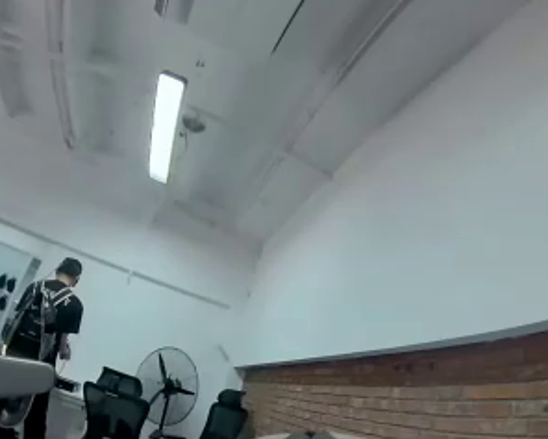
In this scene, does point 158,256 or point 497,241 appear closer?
point 497,241

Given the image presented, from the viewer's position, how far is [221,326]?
3.132m

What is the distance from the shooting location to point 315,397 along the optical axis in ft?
4.780

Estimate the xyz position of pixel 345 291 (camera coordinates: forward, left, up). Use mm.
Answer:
(1478, -396, -393)

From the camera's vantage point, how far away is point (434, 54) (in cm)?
149.9

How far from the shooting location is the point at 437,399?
763 mm

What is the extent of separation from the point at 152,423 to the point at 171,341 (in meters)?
0.895

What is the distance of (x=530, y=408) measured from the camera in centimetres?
46.7

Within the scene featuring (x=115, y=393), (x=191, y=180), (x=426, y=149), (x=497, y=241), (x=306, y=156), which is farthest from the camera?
(x=191, y=180)

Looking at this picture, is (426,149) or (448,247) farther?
(426,149)

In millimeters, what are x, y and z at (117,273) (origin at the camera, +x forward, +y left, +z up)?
(2996, 1794, -532)

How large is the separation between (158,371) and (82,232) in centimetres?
184.2

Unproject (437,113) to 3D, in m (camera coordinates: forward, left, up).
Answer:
(1.417, -0.875, 0.629)

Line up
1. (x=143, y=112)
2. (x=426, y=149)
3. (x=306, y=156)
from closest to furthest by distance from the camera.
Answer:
(x=426, y=149), (x=306, y=156), (x=143, y=112)

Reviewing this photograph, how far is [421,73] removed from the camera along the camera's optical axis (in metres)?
1.620

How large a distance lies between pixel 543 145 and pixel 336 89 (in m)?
1.437

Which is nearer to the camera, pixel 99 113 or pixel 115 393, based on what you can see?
pixel 115 393

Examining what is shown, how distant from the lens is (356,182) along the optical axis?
199.8cm

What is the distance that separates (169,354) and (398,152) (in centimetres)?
268.4

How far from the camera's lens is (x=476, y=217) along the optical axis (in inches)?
34.68

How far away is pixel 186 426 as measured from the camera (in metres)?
2.353

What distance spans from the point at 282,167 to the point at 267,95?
2.286 feet

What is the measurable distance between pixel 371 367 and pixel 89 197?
3.619 meters
